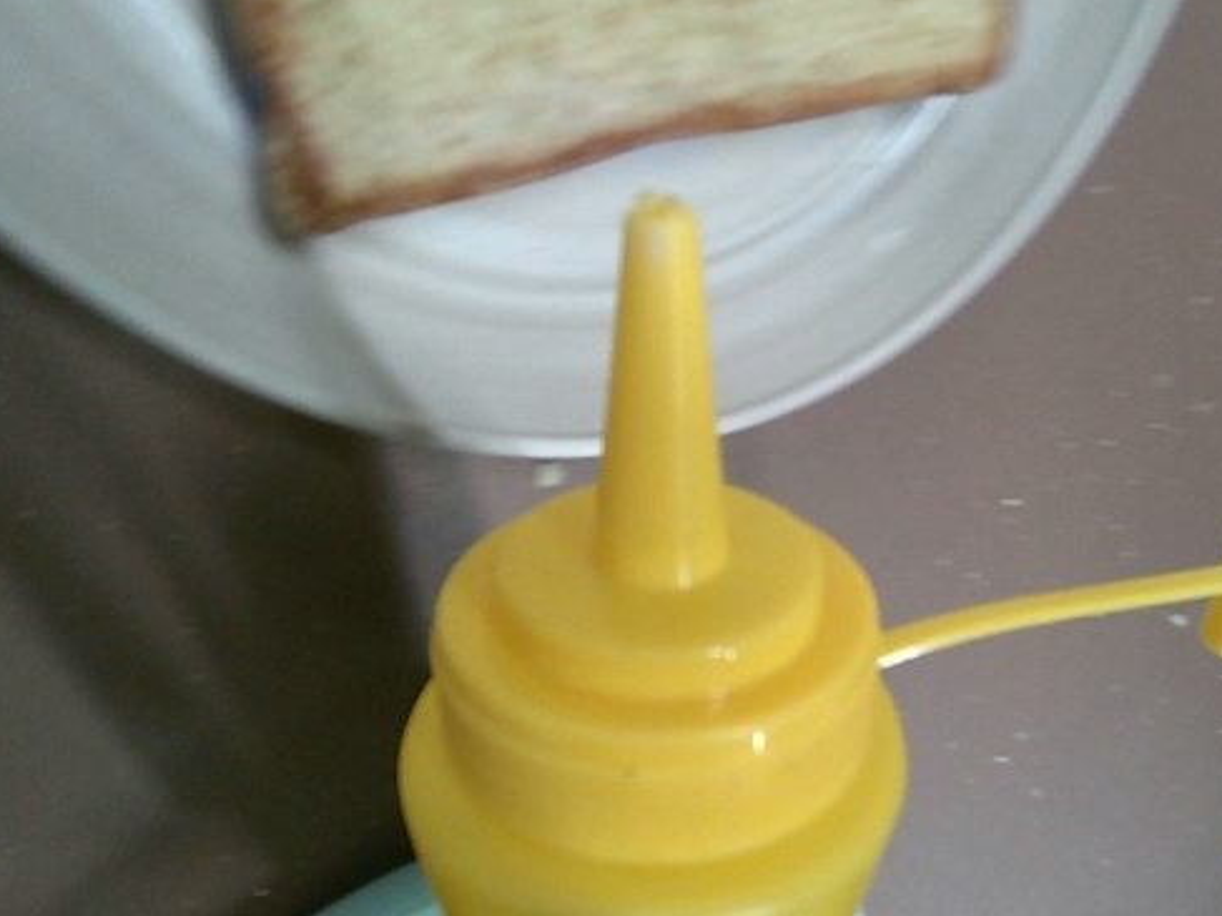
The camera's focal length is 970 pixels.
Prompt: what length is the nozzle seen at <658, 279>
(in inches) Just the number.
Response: 1.2

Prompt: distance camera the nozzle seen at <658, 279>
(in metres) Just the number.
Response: 0.075

